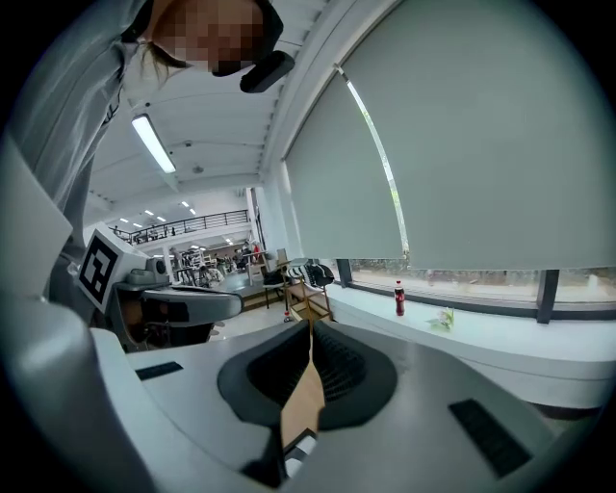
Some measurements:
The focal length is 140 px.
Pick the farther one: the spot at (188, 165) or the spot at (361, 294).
Farther: the spot at (188, 165)
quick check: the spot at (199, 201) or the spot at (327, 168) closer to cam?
It looks like the spot at (327, 168) is nearer.
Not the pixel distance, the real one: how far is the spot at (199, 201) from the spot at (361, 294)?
About 6.9 metres apart.
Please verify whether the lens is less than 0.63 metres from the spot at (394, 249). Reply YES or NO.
NO.
